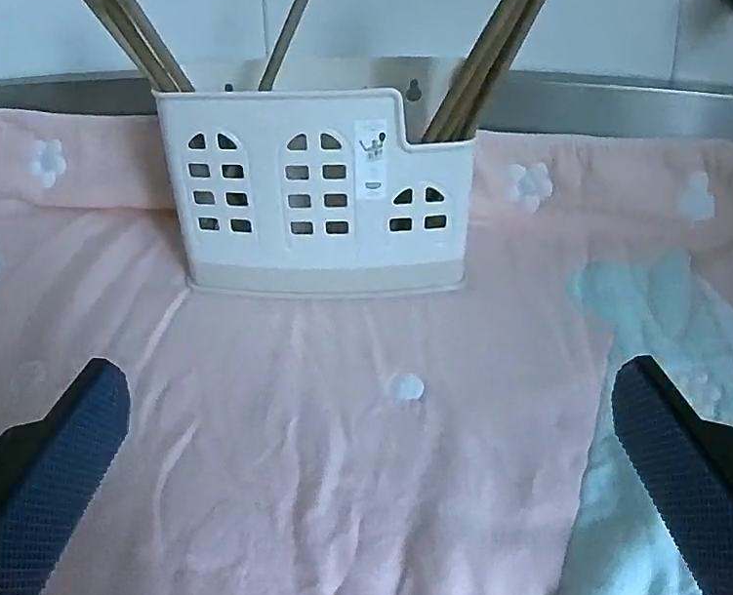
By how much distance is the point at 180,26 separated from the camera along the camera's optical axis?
441 mm

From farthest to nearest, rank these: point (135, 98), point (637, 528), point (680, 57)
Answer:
point (135, 98), point (680, 57), point (637, 528)

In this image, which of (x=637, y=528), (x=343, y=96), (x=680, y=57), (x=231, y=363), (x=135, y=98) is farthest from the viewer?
(x=135, y=98)

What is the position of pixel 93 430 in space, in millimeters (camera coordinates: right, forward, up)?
(-49, 99, -26)

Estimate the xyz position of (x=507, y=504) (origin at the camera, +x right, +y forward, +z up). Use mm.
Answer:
(66, 270, -100)

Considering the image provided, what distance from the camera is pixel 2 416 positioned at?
1.003 ft

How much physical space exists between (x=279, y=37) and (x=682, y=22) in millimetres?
320

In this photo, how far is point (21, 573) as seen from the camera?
7.0cm

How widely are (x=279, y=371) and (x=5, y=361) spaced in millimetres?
184

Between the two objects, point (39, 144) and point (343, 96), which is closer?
point (343, 96)

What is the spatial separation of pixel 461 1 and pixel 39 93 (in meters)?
0.380

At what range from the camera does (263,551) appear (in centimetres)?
25.3

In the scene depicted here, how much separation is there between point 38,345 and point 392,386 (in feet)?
0.756

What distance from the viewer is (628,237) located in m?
0.446

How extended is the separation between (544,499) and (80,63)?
1.637 feet

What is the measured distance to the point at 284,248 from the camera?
382mm

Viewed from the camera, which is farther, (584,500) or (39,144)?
(39,144)

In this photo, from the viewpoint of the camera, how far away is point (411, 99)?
38.1 cm

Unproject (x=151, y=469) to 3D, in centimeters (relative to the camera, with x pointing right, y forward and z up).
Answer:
(-10.8, 28.6, -9.1)

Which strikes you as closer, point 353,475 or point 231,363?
point 353,475

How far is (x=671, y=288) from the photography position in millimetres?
398

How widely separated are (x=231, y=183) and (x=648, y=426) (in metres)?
0.306

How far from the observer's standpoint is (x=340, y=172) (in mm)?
348
